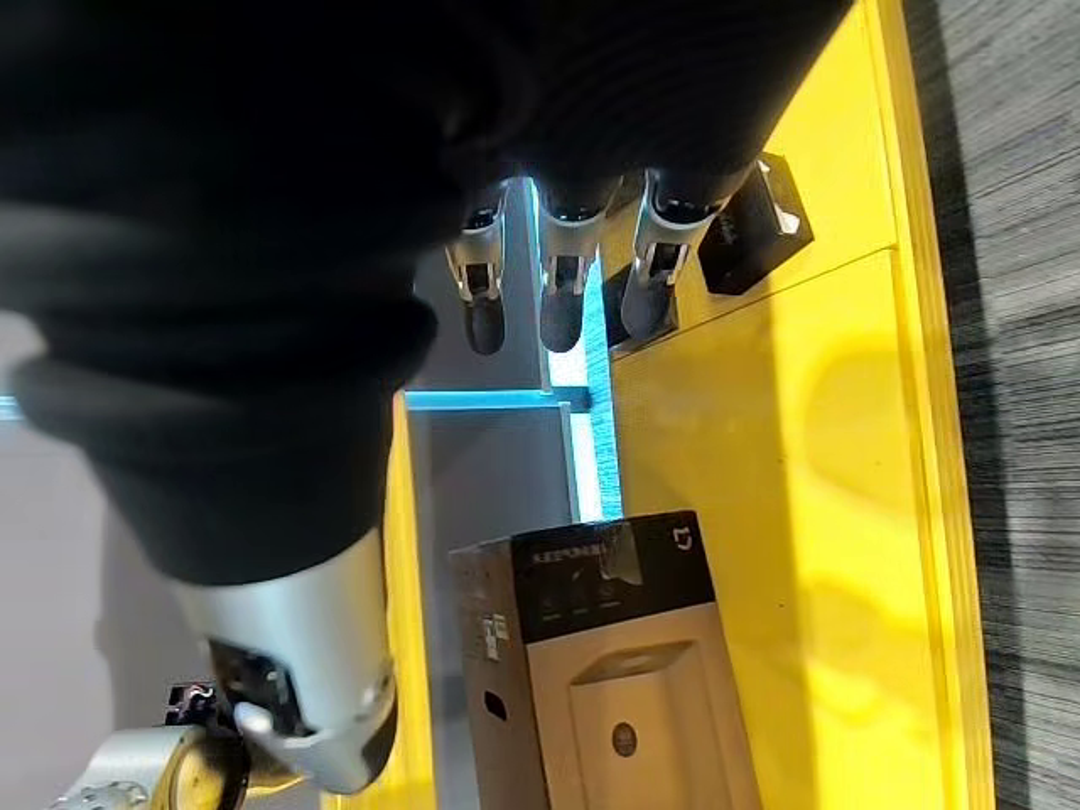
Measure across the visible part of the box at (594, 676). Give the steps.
Real size ≈ 31.5 cm
Endpoints: (467, 693), (728, 659)
Apparent size = √((728 − 467)² + (693 − 659)²) = 263 px
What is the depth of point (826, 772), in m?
0.49
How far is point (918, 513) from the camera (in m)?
0.43
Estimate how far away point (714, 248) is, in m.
0.56
